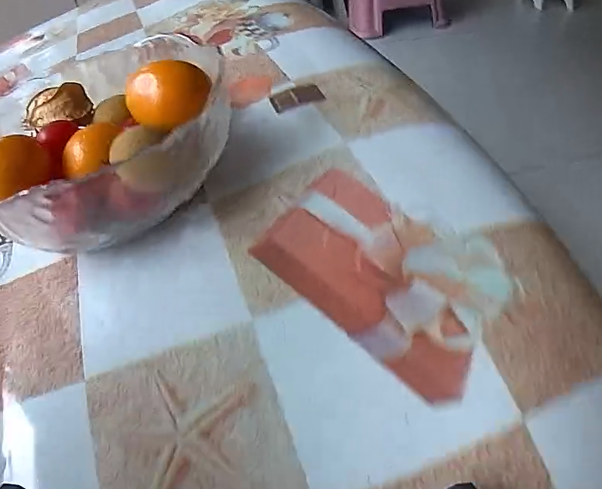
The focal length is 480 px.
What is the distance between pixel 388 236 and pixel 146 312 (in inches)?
3.58

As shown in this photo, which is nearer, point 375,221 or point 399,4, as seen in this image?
point 375,221

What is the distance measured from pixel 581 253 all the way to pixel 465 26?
3.671ft

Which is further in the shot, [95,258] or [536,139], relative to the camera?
[536,139]

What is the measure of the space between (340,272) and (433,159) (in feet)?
0.230

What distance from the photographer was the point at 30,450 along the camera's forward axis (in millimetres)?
129

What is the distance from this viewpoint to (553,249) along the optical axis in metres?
0.158

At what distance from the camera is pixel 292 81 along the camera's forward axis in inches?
9.83

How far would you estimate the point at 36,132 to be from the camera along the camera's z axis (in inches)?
8.15

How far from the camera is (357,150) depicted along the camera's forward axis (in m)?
0.203

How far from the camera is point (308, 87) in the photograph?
0.243 m

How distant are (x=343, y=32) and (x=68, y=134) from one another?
0.189 metres

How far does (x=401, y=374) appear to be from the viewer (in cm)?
13.5

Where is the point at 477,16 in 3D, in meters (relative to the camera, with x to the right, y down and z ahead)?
(0.723, -0.950, 1.681)

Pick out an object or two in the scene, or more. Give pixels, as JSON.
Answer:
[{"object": "clear glass bowl", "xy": [109, 228]}]

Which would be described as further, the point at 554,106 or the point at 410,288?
the point at 554,106

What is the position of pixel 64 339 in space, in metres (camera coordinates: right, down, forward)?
(-0.088, 0.033, 0.159)

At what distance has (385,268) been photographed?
0.529ft
